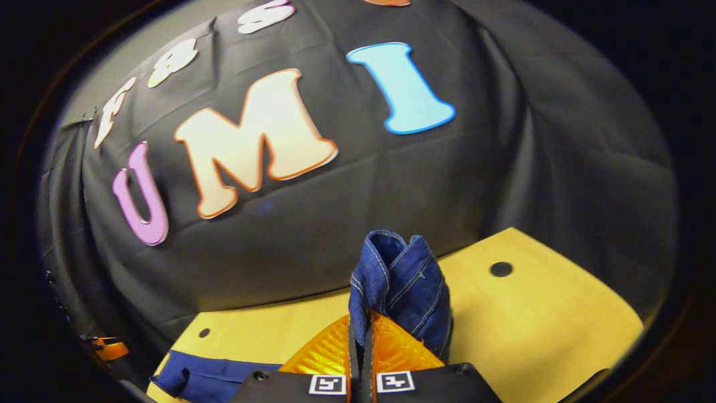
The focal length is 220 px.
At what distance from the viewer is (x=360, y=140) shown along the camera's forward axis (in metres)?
0.445

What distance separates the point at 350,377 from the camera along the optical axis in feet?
0.186

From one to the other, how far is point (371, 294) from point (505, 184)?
0.600 metres

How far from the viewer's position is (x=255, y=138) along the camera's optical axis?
1.378 feet

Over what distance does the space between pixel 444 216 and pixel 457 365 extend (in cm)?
48.9

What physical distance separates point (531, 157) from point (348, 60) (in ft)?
1.823

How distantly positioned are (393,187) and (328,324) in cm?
36.5

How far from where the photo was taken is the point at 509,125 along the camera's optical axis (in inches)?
18.17

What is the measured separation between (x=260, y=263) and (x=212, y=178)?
0.926 ft

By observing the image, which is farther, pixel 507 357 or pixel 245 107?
pixel 245 107

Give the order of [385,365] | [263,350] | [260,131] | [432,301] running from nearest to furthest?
[385,365] → [432,301] → [263,350] → [260,131]

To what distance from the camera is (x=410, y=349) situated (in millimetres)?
78

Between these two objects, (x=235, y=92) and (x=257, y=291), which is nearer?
(x=235, y=92)

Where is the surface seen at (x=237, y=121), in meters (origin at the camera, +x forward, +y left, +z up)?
(0.404, 0.273, 0.215)

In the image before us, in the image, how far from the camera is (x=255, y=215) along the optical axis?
0.472 m

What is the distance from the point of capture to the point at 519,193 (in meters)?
0.513

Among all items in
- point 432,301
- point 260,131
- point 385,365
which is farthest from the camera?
point 260,131

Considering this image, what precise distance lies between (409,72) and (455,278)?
52.9 centimetres

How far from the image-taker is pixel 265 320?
41.8 cm

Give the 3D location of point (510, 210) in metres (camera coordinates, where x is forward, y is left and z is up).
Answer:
(0.537, -0.468, -0.018)

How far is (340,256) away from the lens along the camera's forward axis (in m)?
0.520

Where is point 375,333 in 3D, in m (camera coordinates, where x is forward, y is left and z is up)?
(0.095, -0.009, -0.081)
